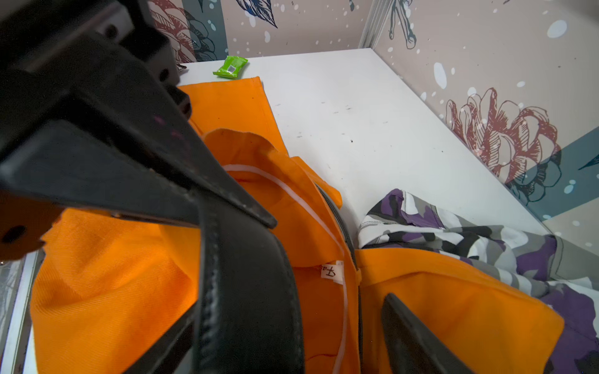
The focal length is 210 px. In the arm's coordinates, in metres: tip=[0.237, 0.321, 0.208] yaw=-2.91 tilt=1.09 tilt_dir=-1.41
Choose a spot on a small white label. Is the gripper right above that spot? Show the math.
Small white label: pixel (331, 271)
Spot straight below the gripper: (276, 330)
Error right in the picture ≈ 0.060 m
Error up in the picture ≈ 0.054 m
Picture right, in the arm's axes = (cos(yaw), sin(yaw)) = (cos(-2.91), sin(-2.91)) = (-0.973, -0.230)
Picture up, in the arm's axes = (-sin(yaw), cos(yaw)) = (0.230, -0.973)
Move = error right × picture right + error up × picture up = 0.060 × (-0.973, -0.230) + 0.054 × (0.230, -0.973) = (-0.046, -0.066) m
Target = tip + move = (0.237, 0.321) + (-0.046, -0.066) = (0.191, 0.255) m
Length of the move = √((-0.046)² + (-0.066)²) = 0.080 m
Lined up (within 0.02 m)? 0.080 ≥ 0.02, so no
